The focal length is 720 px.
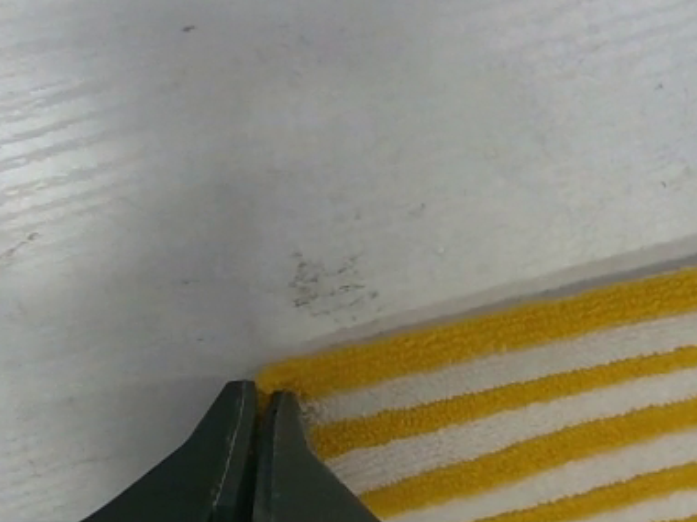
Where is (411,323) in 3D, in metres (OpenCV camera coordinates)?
(0.014, 0.014, 0.159)

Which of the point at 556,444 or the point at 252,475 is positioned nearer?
the point at 252,475

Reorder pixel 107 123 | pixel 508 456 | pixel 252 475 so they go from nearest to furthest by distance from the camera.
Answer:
1. pixel 252 475
2. pixel 107 123
3. pixel 508 456

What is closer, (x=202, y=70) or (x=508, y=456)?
(x=202, y=70)

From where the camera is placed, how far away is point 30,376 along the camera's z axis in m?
0.140

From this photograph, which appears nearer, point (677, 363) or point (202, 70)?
point (202, 70)

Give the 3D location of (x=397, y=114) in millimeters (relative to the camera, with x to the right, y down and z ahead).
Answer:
(9, -29, 149)

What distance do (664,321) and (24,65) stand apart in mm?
147

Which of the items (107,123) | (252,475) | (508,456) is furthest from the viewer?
(508,456)

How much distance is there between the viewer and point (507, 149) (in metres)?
0.156

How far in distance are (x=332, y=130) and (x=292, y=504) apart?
84 millimetres

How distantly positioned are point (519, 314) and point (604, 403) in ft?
0.105

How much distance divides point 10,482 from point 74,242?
5.4cm

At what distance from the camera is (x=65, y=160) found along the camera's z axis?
0.443 ft

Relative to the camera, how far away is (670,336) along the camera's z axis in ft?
0.567

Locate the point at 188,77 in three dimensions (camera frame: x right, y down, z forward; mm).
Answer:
(-31, -35, 138)

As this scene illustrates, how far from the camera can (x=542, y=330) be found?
16.5 cm

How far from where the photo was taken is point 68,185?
136 millimetres

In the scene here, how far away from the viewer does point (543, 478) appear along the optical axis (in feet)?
0.564

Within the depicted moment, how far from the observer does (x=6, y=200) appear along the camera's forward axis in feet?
0.438

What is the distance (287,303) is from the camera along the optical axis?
0.151m

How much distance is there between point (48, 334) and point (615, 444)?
132mm

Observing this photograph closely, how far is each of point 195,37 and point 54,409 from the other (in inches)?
3.13
